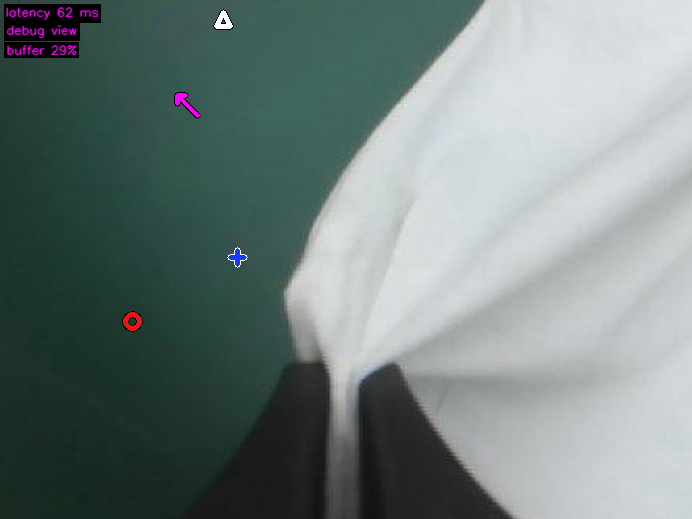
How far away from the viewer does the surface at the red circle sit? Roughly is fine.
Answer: about 15 inches
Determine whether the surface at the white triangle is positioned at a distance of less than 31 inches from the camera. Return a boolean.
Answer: true
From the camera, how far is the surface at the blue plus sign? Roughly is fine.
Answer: about 16 inches
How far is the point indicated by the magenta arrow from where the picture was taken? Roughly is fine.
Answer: about 16 inches
